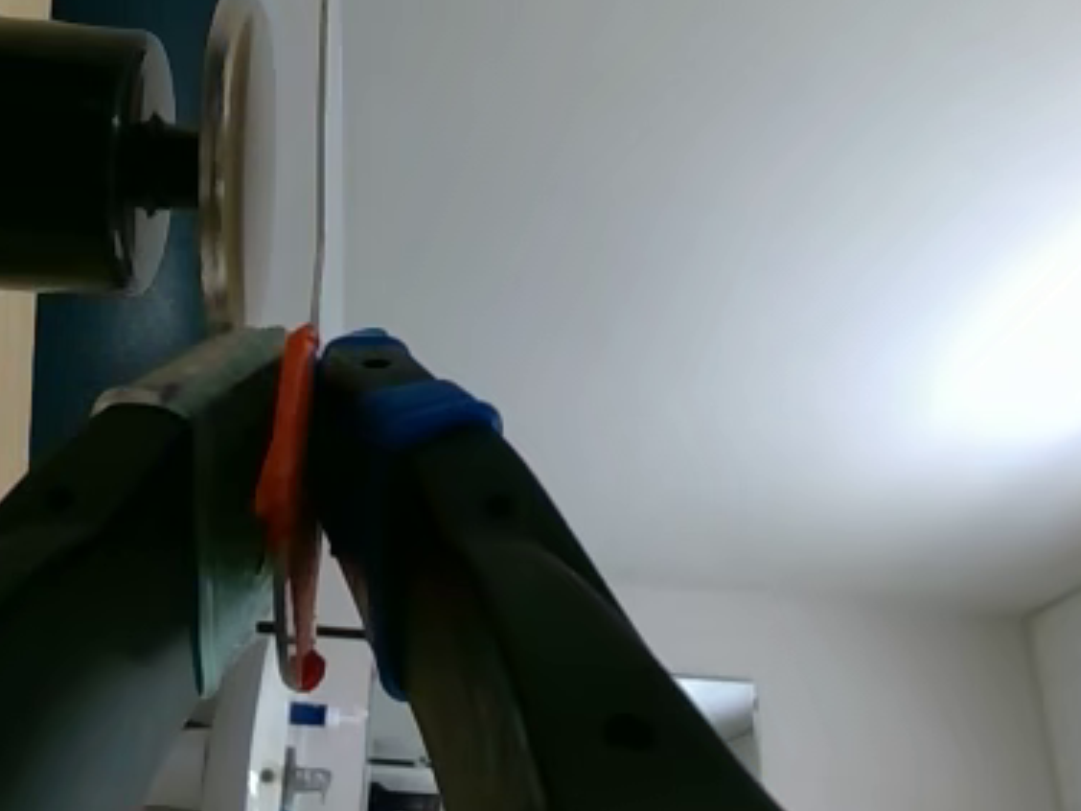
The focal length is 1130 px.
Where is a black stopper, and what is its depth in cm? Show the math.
Pixel: (58, 165)
Edge pixels: (56, 24), (56, 291)
Size in the image = 291 − 24 = 267 px
Actual size ≈ 3.4 cm
Distance = focal length × actual size ÷ size in the image = 1130 × 3.4 ÷ 267 = 14.4 cm
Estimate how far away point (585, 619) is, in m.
0.08
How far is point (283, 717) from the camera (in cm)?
229.4
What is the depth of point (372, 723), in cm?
267.2
